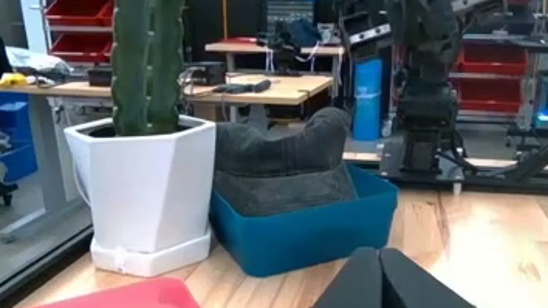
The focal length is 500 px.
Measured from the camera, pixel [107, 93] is 230.5cm away.
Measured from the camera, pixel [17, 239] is 284.4cm away.
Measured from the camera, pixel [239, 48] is 507.4cm away.
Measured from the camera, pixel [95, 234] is 52.8cm away.
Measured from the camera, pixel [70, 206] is 319.8cm away.
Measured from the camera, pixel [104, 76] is 244.0cm away.
